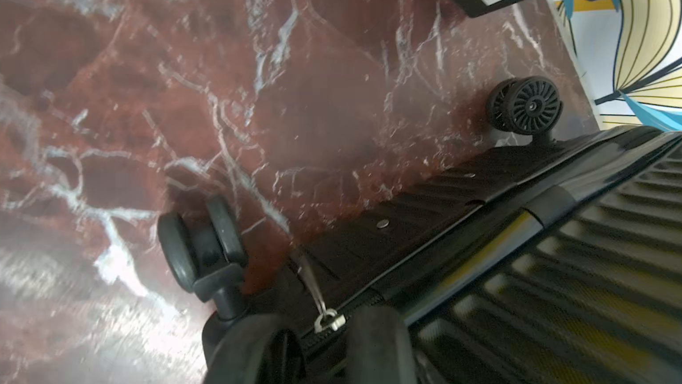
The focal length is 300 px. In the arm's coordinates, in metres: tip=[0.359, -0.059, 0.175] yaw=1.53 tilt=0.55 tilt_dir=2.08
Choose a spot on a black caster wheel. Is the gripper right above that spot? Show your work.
Black caster wheel: at (499, 93)
Where the gripper would land: (246, 248)
Error right in the picture ≈ 0.273 m
Error up in the picture ≈ 0.108 m
Picture right, in the arm's axes = (cos(yaw), sin(yaw)) = (cos(1.53), sin(1.53)) = (0.041, 0.999)
Picture up, in the arm's axes = (-sin(yaw), cos(yaw)) = (-0.999, 0.041)
Move = error right * picture right + error up * picture up = 0.273 * (0.041, 0.999) + 0.108 * (-0.999, 0.041) = (-0.097, 0.277) m
New position = tip + move = (0.359, -0.059) + (-0.097, 0.277) = (0.262, 0.218) m
Length of the move = sqrt((-0.097)^2 + 0.277^2) = 0.293 m
Lined up (within 0.02 m)? 0.293 >= 0.02, so no
